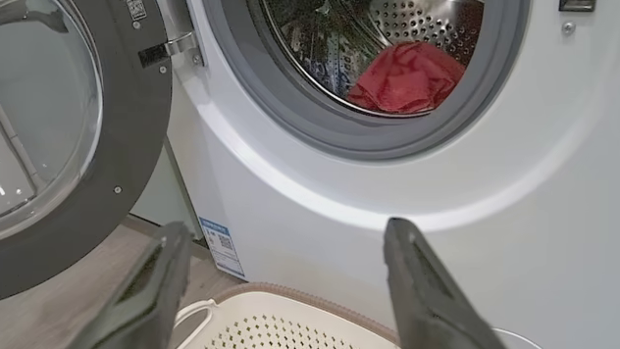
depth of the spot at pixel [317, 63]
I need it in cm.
65 cm

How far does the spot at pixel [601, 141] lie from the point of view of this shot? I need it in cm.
36 cm

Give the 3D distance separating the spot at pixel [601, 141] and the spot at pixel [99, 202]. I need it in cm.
50 cm

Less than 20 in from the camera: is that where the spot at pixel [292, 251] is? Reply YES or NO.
NO

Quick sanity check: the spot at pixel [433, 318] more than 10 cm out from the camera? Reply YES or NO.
NO

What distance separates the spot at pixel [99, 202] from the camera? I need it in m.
0.55 m

